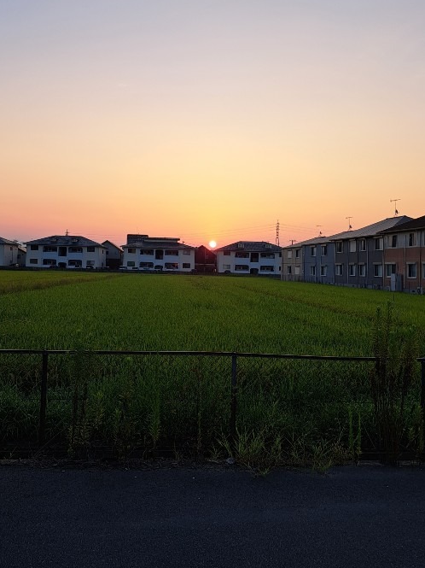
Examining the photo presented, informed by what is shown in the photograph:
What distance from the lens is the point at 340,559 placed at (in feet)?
10.6

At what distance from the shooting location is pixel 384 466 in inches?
189

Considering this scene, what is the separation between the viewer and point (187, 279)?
5671 centimetres

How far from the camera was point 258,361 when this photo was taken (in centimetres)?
872

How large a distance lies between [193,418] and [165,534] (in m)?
1.93

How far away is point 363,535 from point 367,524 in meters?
0.18

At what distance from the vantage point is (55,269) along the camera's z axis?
77213 mm

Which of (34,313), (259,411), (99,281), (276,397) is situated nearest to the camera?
(259,411)

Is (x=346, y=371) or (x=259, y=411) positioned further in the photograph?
(x=346, y=371)

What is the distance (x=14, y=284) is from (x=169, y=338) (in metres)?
26.3

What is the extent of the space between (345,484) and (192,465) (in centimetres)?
130

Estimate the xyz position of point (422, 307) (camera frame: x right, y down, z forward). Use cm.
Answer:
(959, 107, 2395)

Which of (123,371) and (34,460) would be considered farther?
(123,371)

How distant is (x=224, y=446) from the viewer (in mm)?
4966

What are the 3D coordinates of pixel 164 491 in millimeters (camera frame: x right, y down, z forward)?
(-382, 1619, 4071)

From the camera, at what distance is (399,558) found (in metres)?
3.26

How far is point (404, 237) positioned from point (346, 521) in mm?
41741

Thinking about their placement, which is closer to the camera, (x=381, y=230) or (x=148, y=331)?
(x=148, y=331)

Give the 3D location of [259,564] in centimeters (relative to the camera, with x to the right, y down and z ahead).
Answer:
(27, 165, 313)

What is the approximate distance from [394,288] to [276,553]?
41947 millimetres

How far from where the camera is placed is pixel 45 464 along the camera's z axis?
456cm

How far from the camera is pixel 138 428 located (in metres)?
5.12

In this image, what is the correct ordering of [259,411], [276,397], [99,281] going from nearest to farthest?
[259,411] → [276,397] → [99,281]
